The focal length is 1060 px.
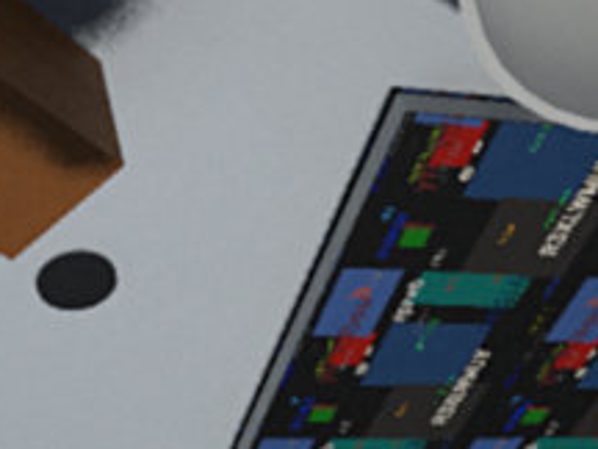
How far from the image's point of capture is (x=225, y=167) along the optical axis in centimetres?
29.8

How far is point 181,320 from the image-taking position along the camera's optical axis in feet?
1.106

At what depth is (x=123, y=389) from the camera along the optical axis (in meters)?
0.354

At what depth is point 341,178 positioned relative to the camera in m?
0.313

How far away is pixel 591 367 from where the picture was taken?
0.391 m

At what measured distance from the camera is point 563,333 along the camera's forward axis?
373 millimetres

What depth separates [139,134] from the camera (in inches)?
11.07

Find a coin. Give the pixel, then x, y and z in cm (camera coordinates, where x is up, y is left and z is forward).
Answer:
(76, 281), at (-1.7, 6.6, 31.0)
